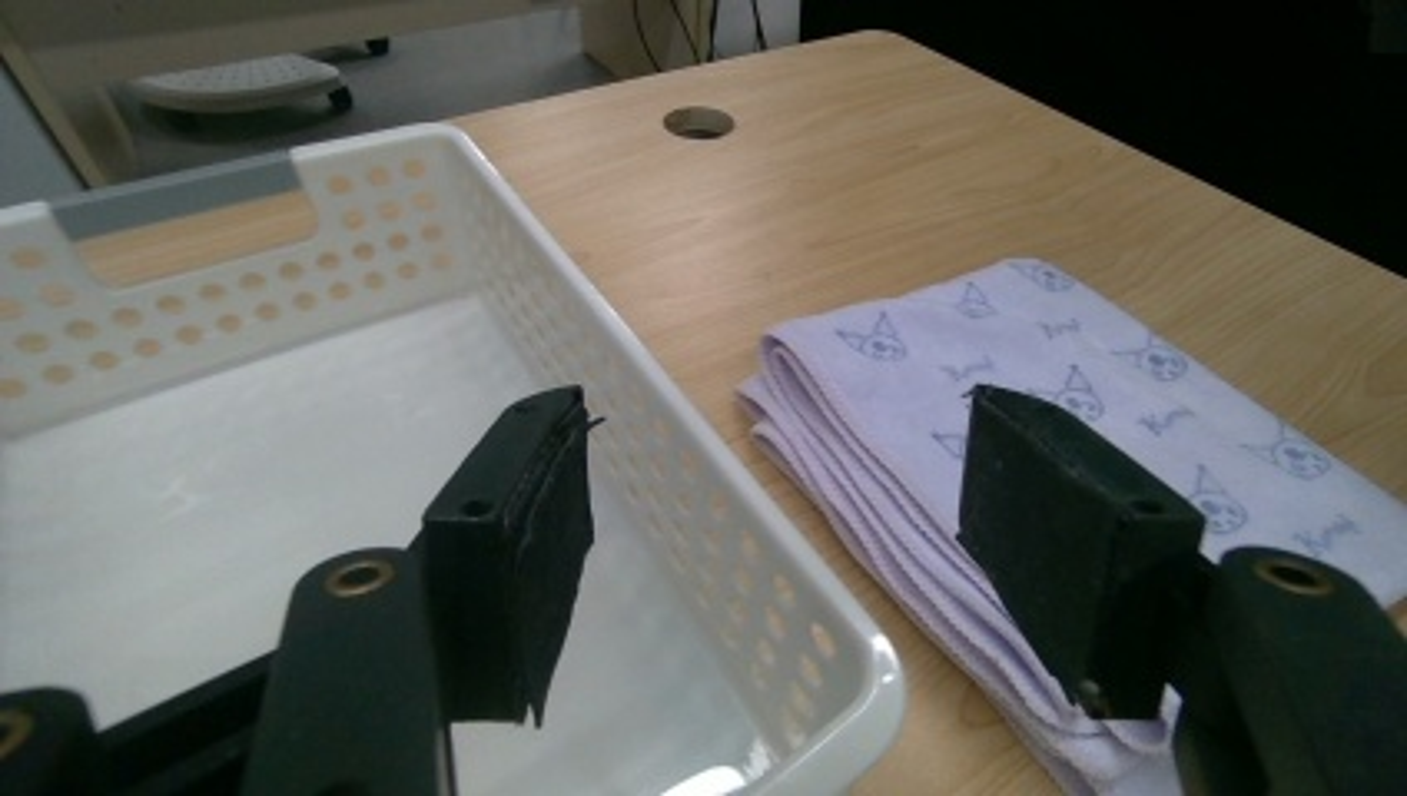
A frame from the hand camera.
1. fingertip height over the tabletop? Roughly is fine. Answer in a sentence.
I'd estimate 5 inches.
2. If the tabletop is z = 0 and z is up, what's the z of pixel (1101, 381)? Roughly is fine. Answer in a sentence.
It's 1 inch up.
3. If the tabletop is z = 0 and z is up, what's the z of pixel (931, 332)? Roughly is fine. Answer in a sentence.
It's 1 inch up.
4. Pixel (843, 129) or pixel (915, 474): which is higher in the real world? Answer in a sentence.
It's pixel (915, 474).
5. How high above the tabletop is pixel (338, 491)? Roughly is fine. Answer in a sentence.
It's 0 inches up.
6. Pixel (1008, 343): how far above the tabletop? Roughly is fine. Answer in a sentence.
Its height is 1 inch.
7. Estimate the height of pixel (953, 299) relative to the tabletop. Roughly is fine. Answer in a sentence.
It's 1 inch up.
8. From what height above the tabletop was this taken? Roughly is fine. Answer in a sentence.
The camera is at 9 inches.
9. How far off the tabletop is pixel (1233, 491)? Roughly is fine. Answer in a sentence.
It's 1 inch up.
